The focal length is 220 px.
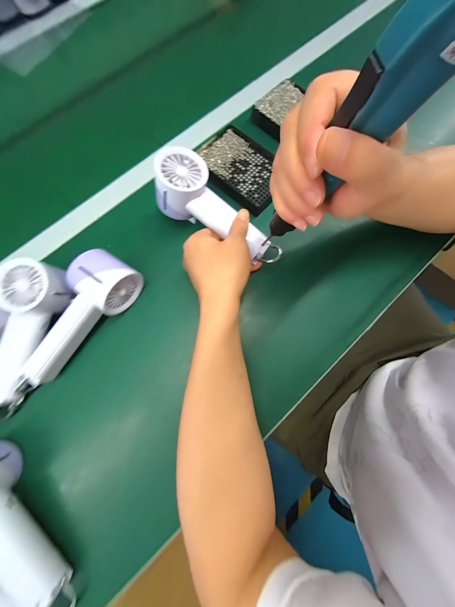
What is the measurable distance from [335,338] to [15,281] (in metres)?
0.409

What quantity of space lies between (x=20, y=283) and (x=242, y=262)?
10.25 inches

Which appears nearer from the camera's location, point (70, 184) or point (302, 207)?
point (302, 207)

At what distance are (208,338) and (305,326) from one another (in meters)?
0.159

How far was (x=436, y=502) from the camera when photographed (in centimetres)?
17.6

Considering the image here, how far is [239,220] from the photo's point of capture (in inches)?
10.75

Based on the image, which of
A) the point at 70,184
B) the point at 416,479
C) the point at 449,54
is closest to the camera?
the point at 449,54

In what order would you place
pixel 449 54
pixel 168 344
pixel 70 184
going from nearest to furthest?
1. pixel 449 54
2. pixel 168 344
3. pixel 70 184

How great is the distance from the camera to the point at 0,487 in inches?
9.19

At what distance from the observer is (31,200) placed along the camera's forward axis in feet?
2.509

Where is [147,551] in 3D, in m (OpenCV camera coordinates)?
(-0.126, 0.393, 0.348)

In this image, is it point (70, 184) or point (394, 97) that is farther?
point (70, 184)

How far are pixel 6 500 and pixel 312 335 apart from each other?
0.399m

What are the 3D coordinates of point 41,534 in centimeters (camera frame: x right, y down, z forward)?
(-20.1, 25.0, 23.7)

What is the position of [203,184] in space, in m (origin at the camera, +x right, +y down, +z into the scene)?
(-0.030, -0.147, 0.272)

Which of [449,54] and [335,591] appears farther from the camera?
[335,591]

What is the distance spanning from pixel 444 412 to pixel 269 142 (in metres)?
0.463

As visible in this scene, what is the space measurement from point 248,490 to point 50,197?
1018 mm

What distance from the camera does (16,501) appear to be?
237mm

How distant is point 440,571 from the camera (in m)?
0.143

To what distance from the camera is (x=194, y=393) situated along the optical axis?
214mm

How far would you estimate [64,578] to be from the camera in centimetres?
22.8

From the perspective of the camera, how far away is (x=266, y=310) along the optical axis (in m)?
0.327
